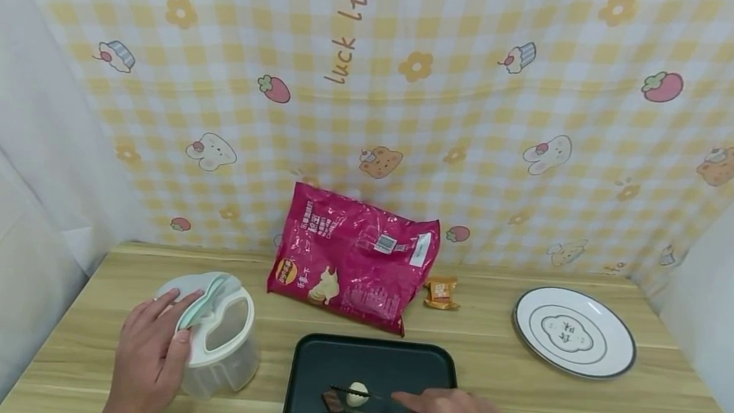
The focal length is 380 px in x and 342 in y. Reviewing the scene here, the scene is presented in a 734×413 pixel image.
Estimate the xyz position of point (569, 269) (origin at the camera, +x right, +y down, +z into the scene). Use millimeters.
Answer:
(384, 136, 761)

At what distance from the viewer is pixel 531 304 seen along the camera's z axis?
67.7 centimetres

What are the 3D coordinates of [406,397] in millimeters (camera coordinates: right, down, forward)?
(45, 245, 430)

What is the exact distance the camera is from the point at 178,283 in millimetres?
454

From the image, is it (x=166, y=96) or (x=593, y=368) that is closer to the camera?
(x=166, y=96)

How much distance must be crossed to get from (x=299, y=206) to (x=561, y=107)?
416 mm

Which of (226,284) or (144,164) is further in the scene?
(144,164)

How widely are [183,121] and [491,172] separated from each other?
0.46 m

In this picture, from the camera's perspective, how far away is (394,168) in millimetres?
610

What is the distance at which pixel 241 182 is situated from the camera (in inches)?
24.07

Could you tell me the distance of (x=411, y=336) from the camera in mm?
609

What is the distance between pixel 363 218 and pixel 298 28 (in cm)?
31.7

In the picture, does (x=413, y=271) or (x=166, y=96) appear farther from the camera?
(x=413, y=271)

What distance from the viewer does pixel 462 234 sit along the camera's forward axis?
0.69m

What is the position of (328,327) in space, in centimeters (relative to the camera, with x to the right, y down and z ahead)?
(-6.2, 21.4, 59.4)

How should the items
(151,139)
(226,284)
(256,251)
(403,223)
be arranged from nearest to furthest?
(226,284) → (151,139) → (403,223) → (256,251)

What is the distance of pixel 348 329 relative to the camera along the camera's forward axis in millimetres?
599

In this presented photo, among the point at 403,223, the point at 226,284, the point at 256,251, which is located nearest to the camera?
the point at 226,284

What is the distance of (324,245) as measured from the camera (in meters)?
0.63

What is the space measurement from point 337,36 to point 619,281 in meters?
0.72

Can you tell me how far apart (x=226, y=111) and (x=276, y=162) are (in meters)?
0.12

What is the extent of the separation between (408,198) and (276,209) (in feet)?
0.76

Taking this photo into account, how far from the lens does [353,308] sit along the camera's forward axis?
1.970ft
